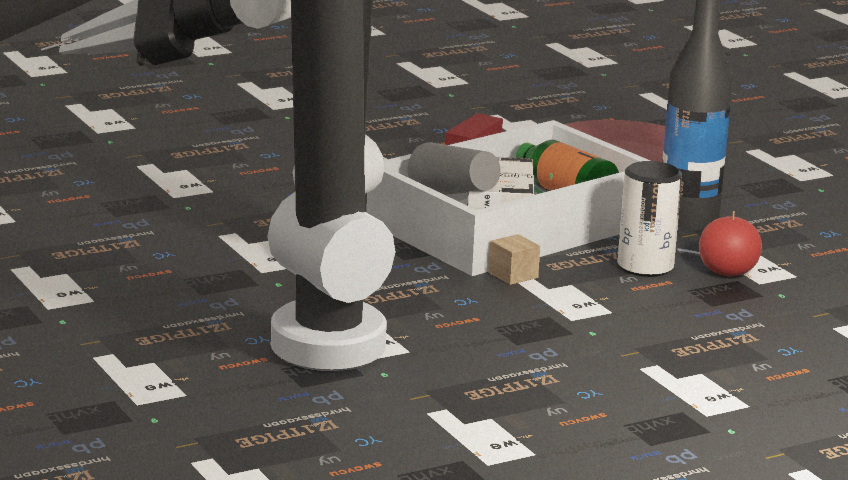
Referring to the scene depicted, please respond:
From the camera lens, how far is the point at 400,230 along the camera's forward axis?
270.9cm

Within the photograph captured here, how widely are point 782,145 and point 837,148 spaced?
0.244ft

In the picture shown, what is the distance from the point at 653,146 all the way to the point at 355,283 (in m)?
0.812

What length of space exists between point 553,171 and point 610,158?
3.56 inches

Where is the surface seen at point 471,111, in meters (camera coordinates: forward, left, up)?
(3.162, -0.066, 0.179)

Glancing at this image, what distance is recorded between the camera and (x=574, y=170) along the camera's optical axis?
2749mm

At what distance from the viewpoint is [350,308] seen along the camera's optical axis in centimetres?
237.5

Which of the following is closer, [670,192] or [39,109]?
[670,192]

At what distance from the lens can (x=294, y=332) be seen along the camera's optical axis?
237.1 centimetres

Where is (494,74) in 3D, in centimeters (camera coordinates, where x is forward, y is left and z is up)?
(332.1, -10.3, 24.2)

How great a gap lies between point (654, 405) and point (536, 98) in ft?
3.206

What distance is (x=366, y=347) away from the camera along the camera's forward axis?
2.372m

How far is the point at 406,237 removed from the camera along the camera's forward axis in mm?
2703

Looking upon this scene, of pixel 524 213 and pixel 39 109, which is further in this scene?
pixel 39 109

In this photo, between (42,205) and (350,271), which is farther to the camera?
(42,205)

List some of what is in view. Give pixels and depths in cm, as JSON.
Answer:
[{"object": "cup", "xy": [453, 168], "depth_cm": 267.3}, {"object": "bottle", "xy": [563, 164], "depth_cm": 276.5}]

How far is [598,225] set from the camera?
2729mm

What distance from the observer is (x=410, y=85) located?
3.257 metres
